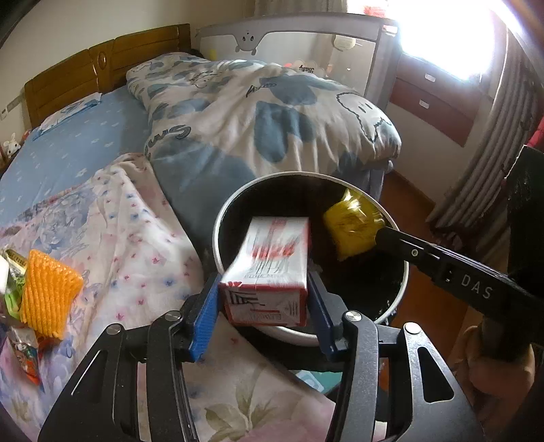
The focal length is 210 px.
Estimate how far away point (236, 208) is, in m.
0.22
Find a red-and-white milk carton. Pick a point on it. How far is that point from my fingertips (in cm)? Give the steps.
Where the fingertips would meet: pixel (261, 278), depth ≈ 13.1 cm
Red-and-white milk carton: pixel (263, 287), depth ≈ 10.1 cm
Ahead = object depth - fingertip depth = 10.1 - 13.1 = -3.0 cm
Right of the fingertips ≈ 0.1 cm
Down from the fingertips ≈ -0.3 cm
Straight-line distance = √(ahead² + right² + down²) = √((-3.0)² + 0.1² + (-0.3)²) = 3.0 cm
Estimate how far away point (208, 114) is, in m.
0.35
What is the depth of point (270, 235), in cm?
12.7
